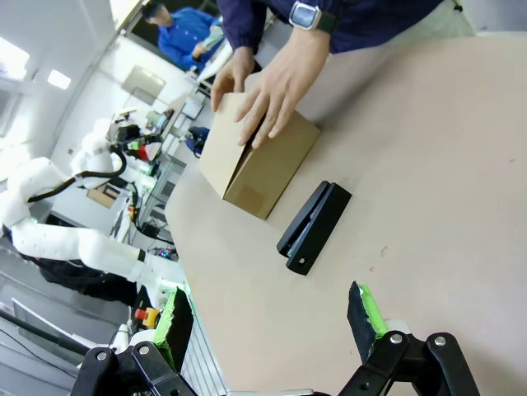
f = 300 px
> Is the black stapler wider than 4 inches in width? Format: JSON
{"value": false}
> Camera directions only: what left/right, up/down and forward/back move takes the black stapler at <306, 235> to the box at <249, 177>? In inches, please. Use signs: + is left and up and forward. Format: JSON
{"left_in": 2.9, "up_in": 3.2, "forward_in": 4.4}
